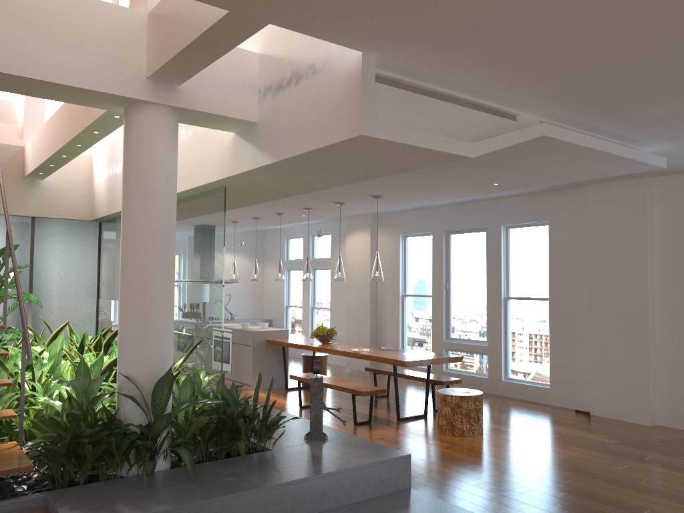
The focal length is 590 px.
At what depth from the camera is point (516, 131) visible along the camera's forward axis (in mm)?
3894

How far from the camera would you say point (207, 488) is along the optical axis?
3215 millimetres

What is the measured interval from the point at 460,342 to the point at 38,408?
603 cm

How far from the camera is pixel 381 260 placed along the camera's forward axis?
10180 mm

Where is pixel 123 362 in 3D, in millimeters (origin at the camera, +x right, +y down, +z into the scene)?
(-1306, 632, 3536)

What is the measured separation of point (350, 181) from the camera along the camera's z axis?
176 inches

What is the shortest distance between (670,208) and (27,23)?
20.3 ft

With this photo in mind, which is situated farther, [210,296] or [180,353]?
[180,353]

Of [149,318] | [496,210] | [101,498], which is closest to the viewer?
[101,498]

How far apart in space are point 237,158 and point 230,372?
5.28m

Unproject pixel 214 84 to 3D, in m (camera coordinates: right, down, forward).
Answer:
(-0.82, -1.11, 3.82)

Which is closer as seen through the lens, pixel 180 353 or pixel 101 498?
pixel 101 498

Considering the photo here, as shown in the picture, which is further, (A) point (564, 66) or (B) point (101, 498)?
(A) point (564, 66)

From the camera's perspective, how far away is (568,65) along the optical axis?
329 cm

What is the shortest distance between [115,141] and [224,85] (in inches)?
130

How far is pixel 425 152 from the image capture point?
3501 millimetres

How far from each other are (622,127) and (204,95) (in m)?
3.12

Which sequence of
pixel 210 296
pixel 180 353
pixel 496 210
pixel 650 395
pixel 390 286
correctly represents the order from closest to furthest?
pixel 210 296, pixel 180 353, pixel 650 395, pixel 496 210, pixel 390 286

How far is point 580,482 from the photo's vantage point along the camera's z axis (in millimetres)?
4498

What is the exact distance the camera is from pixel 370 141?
10.7ft

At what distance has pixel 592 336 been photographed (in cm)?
693

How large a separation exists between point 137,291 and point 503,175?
3.53m

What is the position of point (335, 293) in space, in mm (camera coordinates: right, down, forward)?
(-120, 701, 11204)
